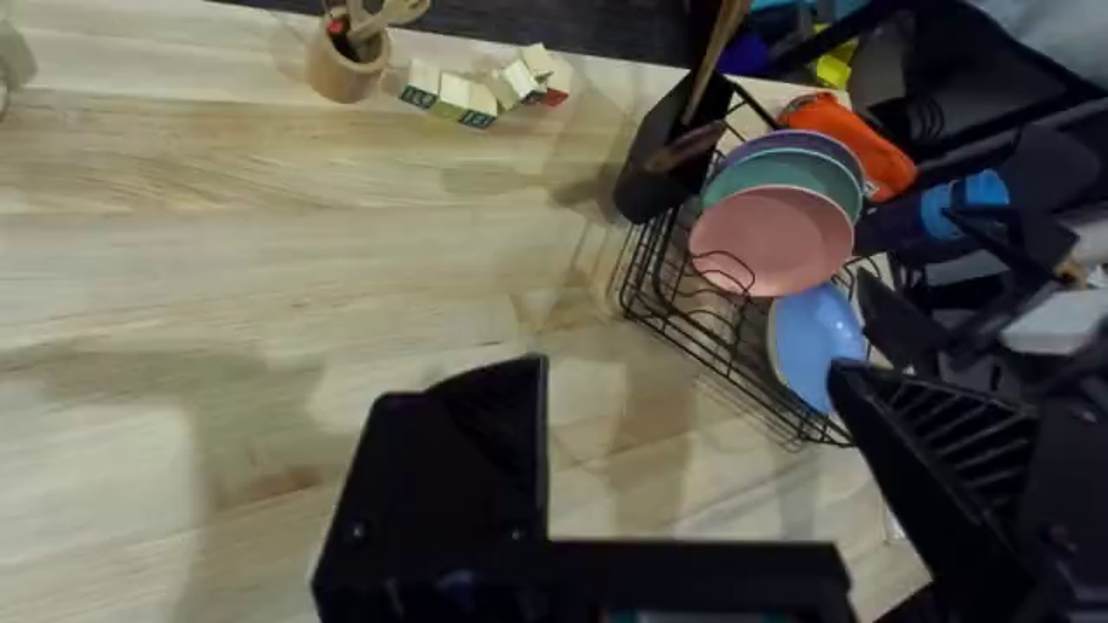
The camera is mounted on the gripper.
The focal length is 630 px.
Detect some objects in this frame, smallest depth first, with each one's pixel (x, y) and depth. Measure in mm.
wooden cup: [328, 70], 528 mm
wooden alphabet block: [421, 89], 581 mm
wooden alphabet block: [454, 90], 598 mm
wooden alphabet block: [521, 83], 605 mm
wooden alphabet block: [496, 82], 610 mm
wooden alphabet block: [482, 111], 611 mm
wooden alphabet block: [535, 56], 621 mm
wooden alphabet block: [558, 85], 667 mm
purple plate: [779, 139], 686 mm
green plate: [811, 170], 707 mm
black wire dish rack: [660, 289], 719 mm
pink plate: [764, 239], 728 mm
blue bowl: [809, 329], 820 mm
orange plastic object: [888, 172], 906 mm

